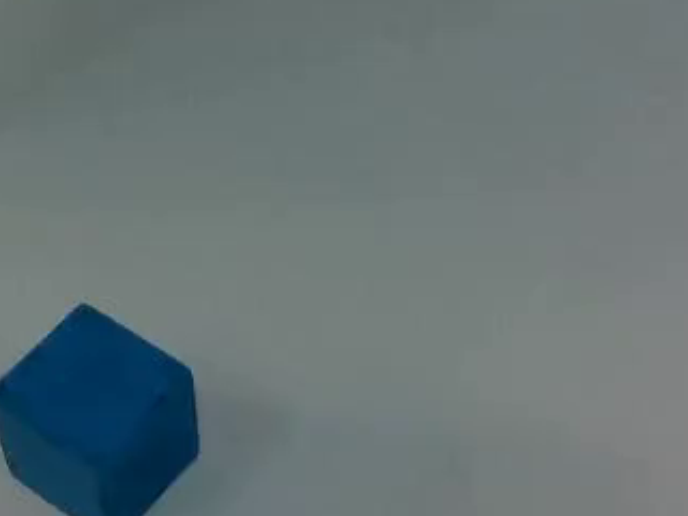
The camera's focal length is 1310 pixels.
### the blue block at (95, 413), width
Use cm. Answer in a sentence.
The real width of the blue block at (95, 413) is roughly 6.9cm.

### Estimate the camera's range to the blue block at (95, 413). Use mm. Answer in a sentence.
In this image, the depth of the blue block at (95, 413) is roughly 427mm.

